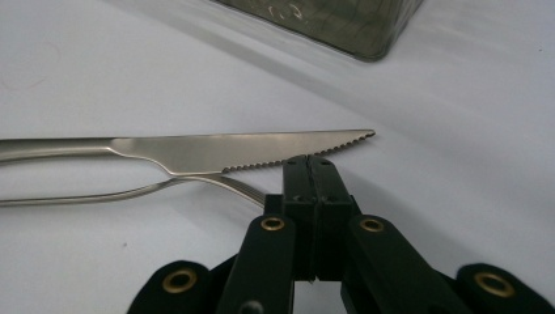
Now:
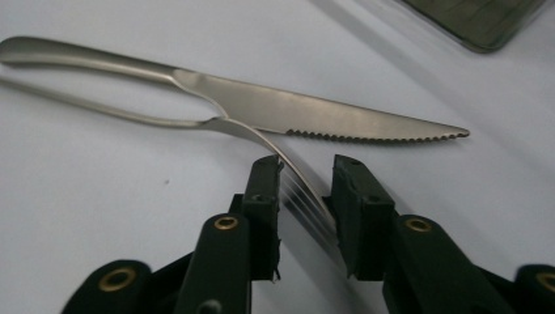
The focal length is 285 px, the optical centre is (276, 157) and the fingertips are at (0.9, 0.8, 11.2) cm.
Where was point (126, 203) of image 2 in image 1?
[89, 276]
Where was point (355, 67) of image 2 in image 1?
[272, 98]
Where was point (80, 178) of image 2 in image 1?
[39, 265]
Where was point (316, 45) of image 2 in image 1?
[234, 87]
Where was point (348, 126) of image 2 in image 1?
[275, 151]
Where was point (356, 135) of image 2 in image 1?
[282, 158]
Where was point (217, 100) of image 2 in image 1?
[155, 157]
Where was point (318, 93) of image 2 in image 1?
[245, 129]
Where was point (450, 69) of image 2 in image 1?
[351, 81]
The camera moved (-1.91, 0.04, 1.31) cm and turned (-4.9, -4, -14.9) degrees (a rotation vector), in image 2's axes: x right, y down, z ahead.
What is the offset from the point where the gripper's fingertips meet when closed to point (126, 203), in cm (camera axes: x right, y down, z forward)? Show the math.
Match in image 1: (89, 276)
Lens distortion: small
Without the rotation = (89, 276) rotated by (4.9, 4, 14.9) degrees = (101, 199)
Parallax in x = 101 - 126 = -25 px
Pixels from centre = 101 - 276 = -175 px
Depth = (focal length × move right - pixels from centre × move ahead) / parallax = (285 × (-1.91) - (-175) × 1.31) / (-25) = (-544.35 - (-229.25)) / (-25) = -315.1 / (-25) = 12.6 cm
Right of the camera = (x - centre x) × depth / focal length = (126 - 276) × 12.6 / 285 = -6.6 cm
Down from the camera = (y - centre y) × depth / focal length = (203 - 157) × 12.6 / 285 = 2.0 cm
Offset = (right, down, depth) - fingertips = (-6.6, 2.0, 12.6) - (0.9, 0.8, 11.2) = (-7.5, 1.2, 1.4) cm
Would the fingertips close on that exact spot? no
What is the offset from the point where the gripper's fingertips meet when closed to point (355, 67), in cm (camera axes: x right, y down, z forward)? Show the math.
Match in image 1: (272, 98)
Lens distortion: small
Without the rotation = (272, 98) rotated by (4.9, 4, 14.9) degrees = (311, 76)
Parallax in x = 311 - 355 = -44 px
Pixels from centre = 311 - 276 = 35 px
Depth = (focal length × move right - pixels from centre × move ahead) / parallax = (285 × (-1.91) - 35 × 1.31) / (-44) = (-544.35 - 45.85) / (-44) = -590.2 / (-44) = 13.4 cm
Right of the camera = (x - centre x) × depth / focal length = (355 - 276) × 13.4 / 285 = 3.7 cm
Down from the camera = (y - centre y) × depth / focal length = (67 - 157) × 13.4 / 285 = -4.2 cm
Offset = (right, down, depth) - fingertips = (3.7, -4.2, 13.4) - (0.9, 0.8, 11.2) = (2.8, -5.0, 2.2) cm
Would the fingertips close on that exact spot? no
